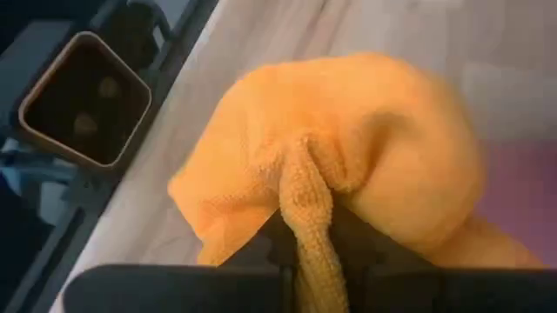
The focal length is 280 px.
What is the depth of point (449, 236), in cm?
8.7
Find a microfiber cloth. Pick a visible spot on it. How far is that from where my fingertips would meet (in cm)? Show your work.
Where the fingertips would meet: pixel (307, 206), depth ~ 10.9 cm
Microfiber cloth: pixel (345, 129), depth ~ 9.0 cm
Forward = object depth - fingertip depth = 9.0 - 10.9 = -1.9 cm
Right of the fingertips ~ 1.0 cm
Down from the fingertips ~ -2.8 cm
Total distance = sqrt(forward**2 + right**2 + down**2) = sqrt((-1.9)**2 + 1.0**2 + (-2.8)**2) = 3.5 cm
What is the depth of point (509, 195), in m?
0.093
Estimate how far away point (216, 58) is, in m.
0.134
